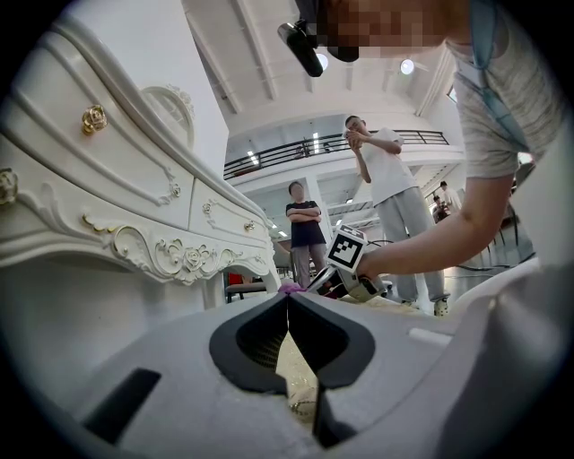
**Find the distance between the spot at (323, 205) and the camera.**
about 2.61m

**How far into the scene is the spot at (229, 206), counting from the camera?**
about 0.35m

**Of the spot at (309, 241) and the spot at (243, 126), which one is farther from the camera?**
the spot at (243, 126)

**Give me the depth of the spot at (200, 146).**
about 0.76m

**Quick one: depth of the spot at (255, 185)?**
about 3.13m

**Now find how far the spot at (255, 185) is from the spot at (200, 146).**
about 2.42m

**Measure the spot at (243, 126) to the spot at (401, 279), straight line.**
about 5.14m

